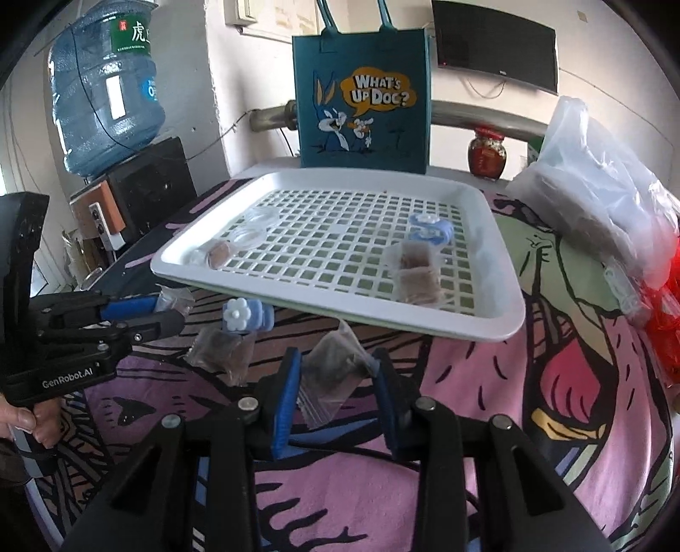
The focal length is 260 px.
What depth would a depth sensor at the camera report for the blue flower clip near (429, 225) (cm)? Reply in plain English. Roughly 21.5 centimeters from the viewpoint.
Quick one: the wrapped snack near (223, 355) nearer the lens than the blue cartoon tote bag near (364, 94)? yes
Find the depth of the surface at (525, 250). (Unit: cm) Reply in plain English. 23.6 centimeters, roughly.
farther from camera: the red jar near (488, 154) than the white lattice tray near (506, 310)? yes
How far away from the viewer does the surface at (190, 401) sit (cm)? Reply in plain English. Roughly 14.0 centimeters from the viewpoint.
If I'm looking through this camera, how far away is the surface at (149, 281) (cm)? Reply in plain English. 24.0 centimeters, roughly.
